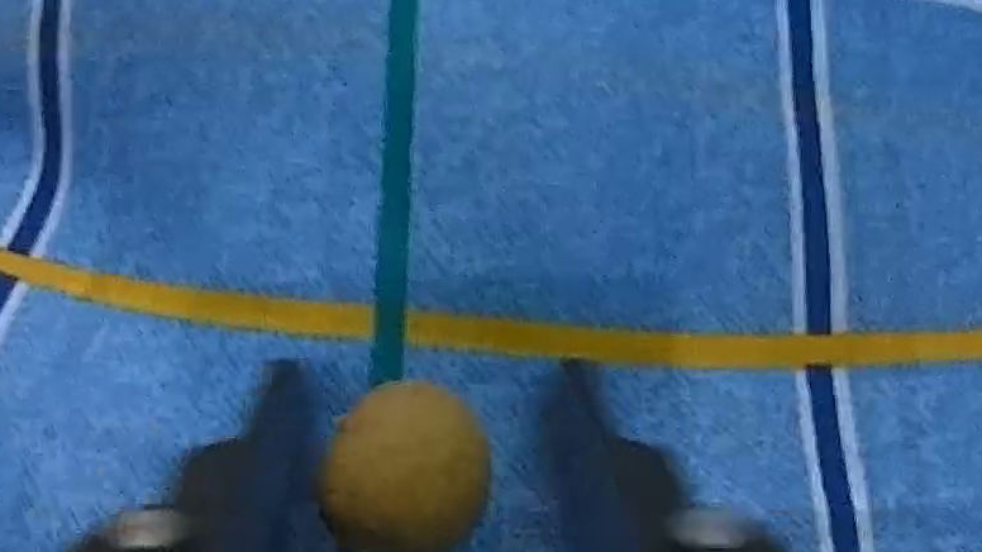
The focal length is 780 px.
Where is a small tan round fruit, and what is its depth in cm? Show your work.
Position in the image: (409, 456)
Opposite edges: (320, 473), (489, 473)
Span in the image = 489 − 320 = 169 px
Physical span ≈ 2.3 cm
Distance = focal length × physical span / span in the image = 780 × 2.3 / 169 = 10.6 cm
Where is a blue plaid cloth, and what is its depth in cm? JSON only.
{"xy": [775, 50], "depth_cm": 13.9}
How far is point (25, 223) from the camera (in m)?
0.14
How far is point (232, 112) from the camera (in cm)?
14.1
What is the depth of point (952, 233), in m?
0.13
